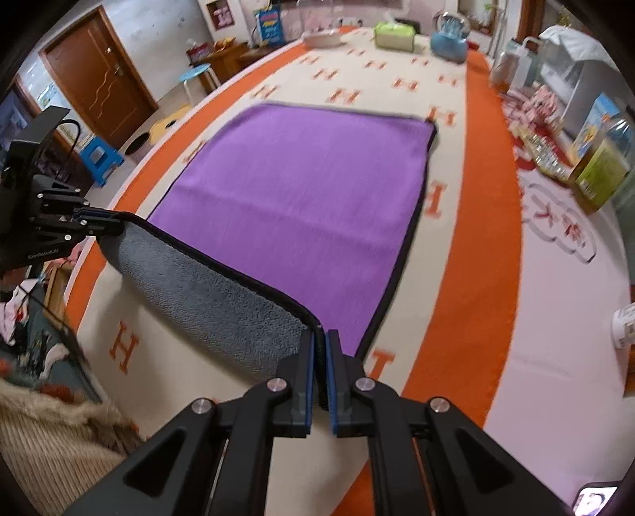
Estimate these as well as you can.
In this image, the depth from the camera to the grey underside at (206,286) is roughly 6.0 inches.
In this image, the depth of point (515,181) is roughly 8.3 inches.
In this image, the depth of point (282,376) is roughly 3.2 inches.
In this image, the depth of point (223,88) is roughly 15.0 inches.
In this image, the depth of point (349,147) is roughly 9.5 inches.
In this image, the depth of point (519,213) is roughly 7.7 inches.
